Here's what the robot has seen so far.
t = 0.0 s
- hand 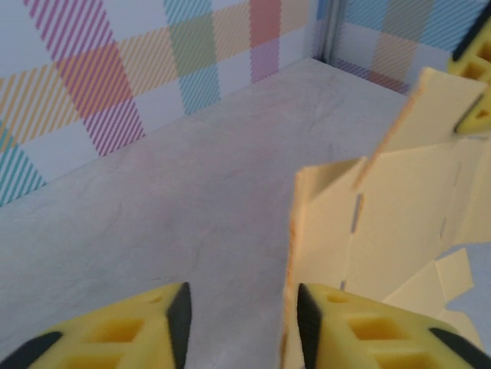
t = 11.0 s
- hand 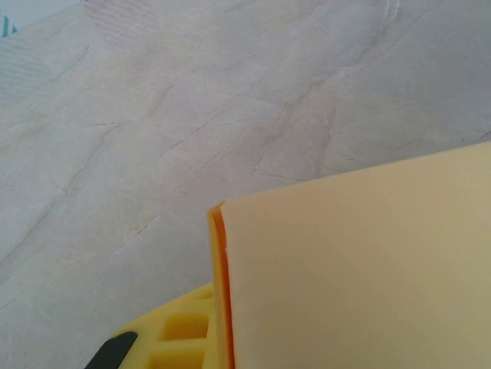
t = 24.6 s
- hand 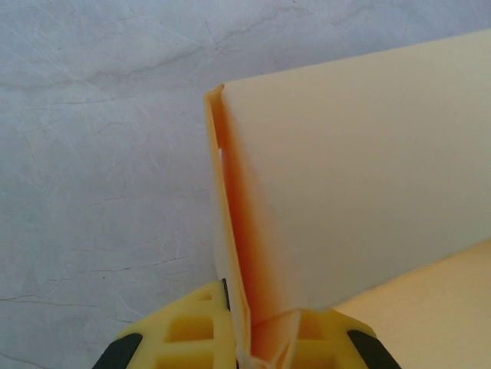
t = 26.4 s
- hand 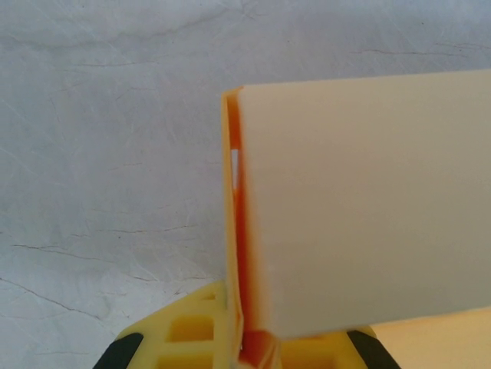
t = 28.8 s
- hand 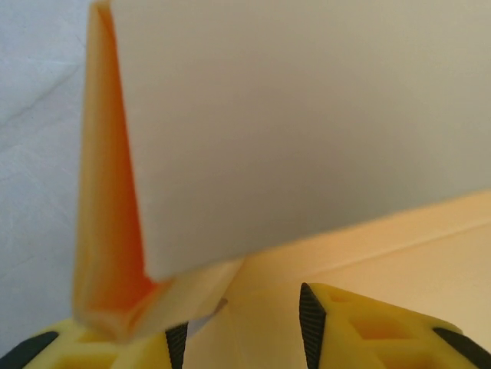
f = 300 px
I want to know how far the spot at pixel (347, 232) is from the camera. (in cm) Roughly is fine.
~13 centimetres.
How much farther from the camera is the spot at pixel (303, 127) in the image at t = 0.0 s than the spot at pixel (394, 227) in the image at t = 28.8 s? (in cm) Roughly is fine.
42 centimetres.
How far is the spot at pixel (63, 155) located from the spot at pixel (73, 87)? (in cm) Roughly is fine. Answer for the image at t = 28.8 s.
~4 centimetres.
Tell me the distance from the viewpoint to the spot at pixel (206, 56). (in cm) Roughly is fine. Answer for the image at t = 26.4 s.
~17 centimetres.
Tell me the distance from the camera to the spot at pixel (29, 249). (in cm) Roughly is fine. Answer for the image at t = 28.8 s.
~13 centimetres.
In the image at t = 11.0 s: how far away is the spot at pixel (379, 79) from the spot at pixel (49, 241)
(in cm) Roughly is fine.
~26 centimetres.
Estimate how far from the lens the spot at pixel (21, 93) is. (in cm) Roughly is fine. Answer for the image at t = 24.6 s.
~16 centimetres.
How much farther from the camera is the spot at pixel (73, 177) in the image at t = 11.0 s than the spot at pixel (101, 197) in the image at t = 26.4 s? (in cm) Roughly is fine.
7 centimetres.
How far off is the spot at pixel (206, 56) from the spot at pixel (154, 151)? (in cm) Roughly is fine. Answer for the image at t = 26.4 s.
~6 centimetres.
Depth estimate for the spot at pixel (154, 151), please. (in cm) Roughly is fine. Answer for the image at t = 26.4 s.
~16 centimetres.
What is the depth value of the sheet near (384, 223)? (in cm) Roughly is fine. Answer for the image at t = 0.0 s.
~16 centimetres.
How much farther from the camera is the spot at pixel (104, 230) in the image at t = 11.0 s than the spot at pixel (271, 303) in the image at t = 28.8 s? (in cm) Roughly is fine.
7 centimetres.
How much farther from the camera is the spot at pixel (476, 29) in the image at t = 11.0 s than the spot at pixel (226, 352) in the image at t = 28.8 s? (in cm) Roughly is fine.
12 centimetres.
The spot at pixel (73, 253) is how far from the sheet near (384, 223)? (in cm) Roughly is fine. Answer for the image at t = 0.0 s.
~37 centimetres.
